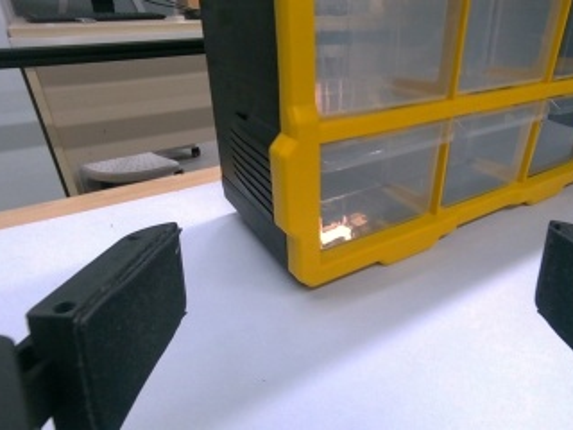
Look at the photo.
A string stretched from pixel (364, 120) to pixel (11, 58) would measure 95.1 cm.
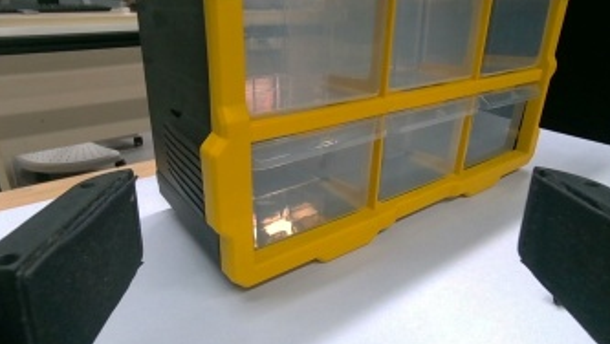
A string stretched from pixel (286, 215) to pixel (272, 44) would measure 12.2 cm.
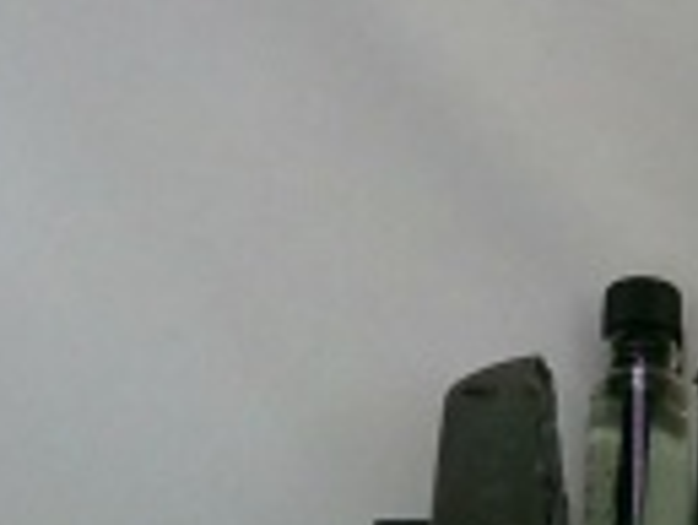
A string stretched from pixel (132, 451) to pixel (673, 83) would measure 7.1 cm.
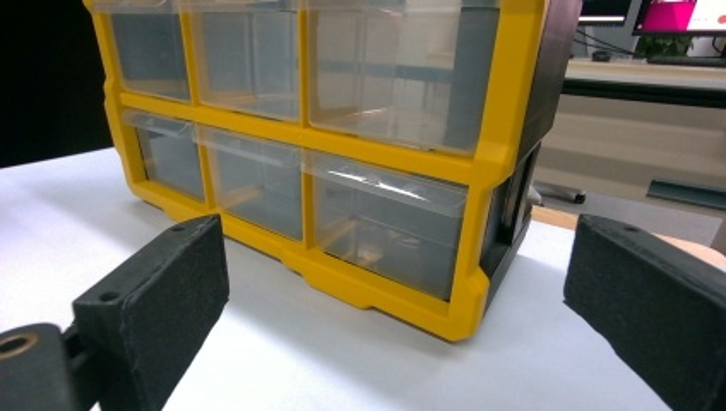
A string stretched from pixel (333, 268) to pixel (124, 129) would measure 28.1 cm.
